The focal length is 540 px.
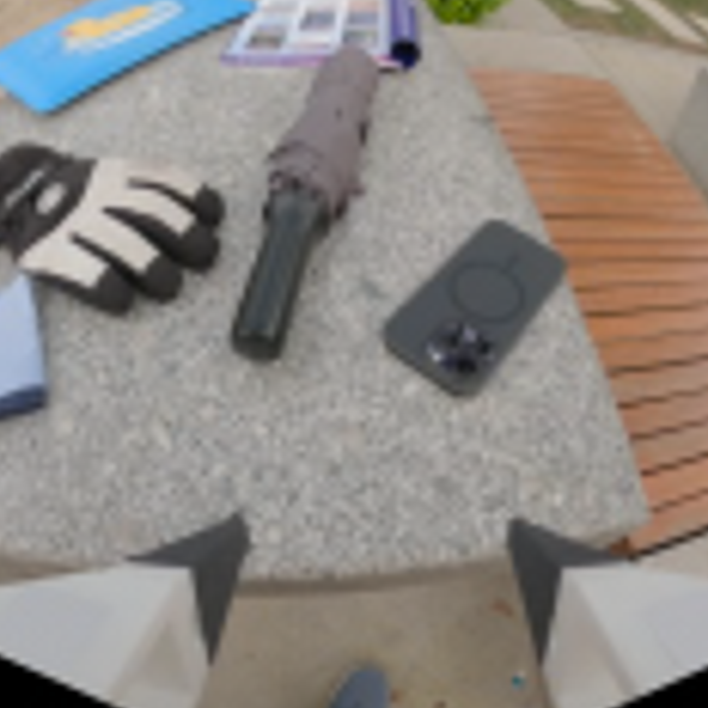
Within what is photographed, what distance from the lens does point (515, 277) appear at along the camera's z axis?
14.11 inches

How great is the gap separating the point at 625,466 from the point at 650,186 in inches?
36.61

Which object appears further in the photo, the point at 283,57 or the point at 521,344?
the point at 283,57

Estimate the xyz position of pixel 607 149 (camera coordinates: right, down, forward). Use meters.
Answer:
(0.572, -0.445, 1.038)

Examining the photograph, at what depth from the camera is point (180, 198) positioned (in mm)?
357

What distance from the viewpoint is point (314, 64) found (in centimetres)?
52.6

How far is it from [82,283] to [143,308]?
0.04 metres

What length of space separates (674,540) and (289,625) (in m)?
0.67

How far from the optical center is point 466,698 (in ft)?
2.69

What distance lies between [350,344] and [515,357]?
0.10 metres

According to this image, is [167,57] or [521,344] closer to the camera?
[521,344]

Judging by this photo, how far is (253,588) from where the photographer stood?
0.28m

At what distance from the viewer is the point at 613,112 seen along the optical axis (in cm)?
114.3

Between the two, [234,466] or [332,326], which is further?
[332,326]

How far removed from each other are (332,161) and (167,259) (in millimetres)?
134

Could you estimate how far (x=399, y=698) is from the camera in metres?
0.82

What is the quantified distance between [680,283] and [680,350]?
0.16 m

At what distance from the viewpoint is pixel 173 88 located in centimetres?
49.9

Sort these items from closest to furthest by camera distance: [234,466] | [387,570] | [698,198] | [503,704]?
[387,570]
[234,466]
[503,704]
[698,198]

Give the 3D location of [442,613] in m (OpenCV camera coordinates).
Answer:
(0.161, 0.496, 0.915)

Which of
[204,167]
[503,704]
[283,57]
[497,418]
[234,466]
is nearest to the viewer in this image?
[234,466]

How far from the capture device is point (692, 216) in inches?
36.62

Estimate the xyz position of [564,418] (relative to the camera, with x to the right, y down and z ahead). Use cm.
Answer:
(12.8, 4.2, 30.8)
